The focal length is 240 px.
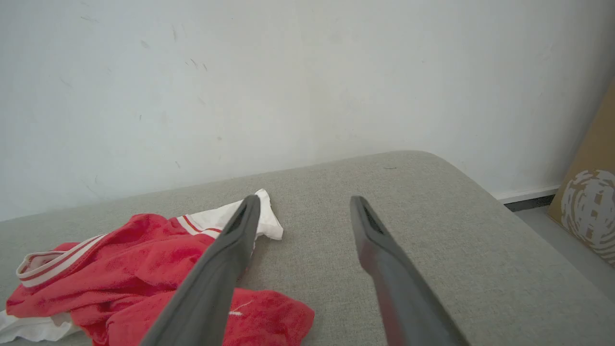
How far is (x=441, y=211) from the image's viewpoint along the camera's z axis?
0.304m

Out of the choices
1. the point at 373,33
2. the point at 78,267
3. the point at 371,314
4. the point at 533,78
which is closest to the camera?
the point at 371,314

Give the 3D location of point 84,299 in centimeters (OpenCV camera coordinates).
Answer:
(-19.4, 11.2, 20.0)

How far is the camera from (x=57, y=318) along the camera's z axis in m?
0.206

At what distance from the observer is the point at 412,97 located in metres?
0.516

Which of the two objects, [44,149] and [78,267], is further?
[44,149]

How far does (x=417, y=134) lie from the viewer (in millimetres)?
565

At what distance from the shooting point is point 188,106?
1.651ft

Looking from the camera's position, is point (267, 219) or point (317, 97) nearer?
point (267, 219)

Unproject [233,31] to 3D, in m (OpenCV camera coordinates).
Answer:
(-0.133, -0.261, 0.432)

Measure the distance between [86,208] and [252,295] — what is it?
480 millimetres

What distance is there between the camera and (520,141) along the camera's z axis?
0.593m

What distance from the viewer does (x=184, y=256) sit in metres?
0.221

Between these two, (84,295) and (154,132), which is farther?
(154,132)

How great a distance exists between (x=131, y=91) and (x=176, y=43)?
0.144 m

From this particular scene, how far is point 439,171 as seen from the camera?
1.284ft

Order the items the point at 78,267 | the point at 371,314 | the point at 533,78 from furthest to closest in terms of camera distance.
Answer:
the point at 533,78, the point at 78,267, the point at 371,314

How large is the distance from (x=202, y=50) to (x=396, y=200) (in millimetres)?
438

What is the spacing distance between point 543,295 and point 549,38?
55.6 cm

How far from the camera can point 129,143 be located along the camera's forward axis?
543 millimetres

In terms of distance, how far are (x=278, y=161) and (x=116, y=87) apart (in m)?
0.370

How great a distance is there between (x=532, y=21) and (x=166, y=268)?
2.405 feet

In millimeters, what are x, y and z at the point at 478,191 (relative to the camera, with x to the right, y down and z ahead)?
(250, 27, 337)
